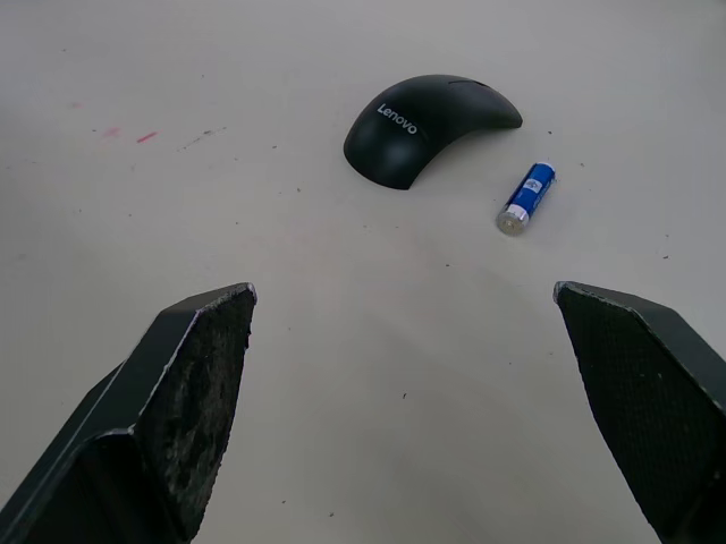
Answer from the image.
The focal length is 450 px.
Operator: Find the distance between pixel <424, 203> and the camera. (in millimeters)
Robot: ~217 mm
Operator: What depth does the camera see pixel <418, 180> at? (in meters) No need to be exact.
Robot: ~0.23 m
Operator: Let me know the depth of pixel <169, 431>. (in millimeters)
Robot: ~62 mm
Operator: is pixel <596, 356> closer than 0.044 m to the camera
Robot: no
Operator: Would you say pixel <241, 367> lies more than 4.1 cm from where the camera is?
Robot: yes
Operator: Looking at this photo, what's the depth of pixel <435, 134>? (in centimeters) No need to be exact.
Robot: ~22 cm
